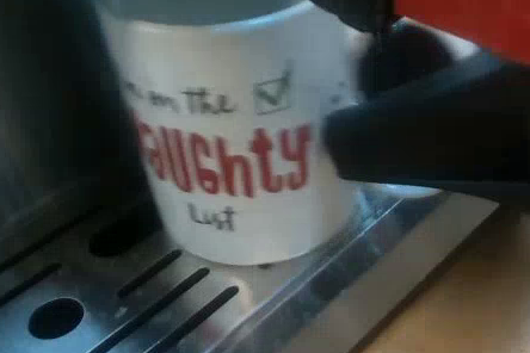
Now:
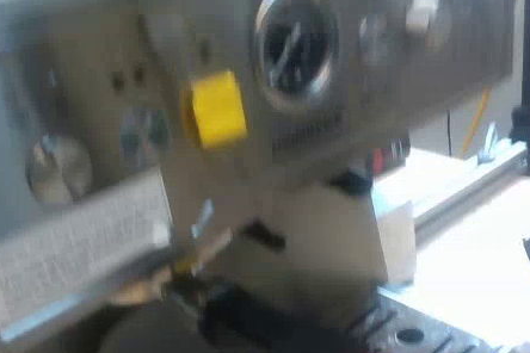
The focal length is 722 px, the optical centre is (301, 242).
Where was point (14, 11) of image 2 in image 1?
out of view
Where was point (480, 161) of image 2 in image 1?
out of view
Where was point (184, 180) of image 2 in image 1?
out of view
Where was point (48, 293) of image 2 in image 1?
out of view
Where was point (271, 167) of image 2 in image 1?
out of view
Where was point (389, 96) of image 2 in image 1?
out of view
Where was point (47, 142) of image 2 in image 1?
out of view
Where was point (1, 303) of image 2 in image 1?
out of view
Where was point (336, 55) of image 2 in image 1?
out of view
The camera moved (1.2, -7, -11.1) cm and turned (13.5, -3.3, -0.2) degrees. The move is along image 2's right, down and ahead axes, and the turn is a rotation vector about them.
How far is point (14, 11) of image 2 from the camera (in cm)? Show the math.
Same point in image 1: out of view, so can't triangulate
Depth: about 19.6 cm
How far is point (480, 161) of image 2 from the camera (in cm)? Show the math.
Same point in image 1: out of view, so can't triangulate
Depth: about 77.6 cm
